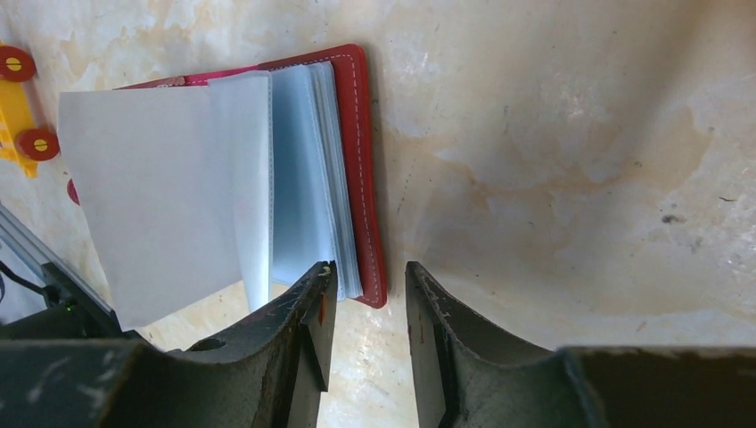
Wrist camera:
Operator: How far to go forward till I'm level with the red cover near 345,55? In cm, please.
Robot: Around 5.1 cm.
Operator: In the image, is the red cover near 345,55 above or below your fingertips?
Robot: Above.
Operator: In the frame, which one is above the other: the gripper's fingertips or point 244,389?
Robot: The gripper's fingertips.
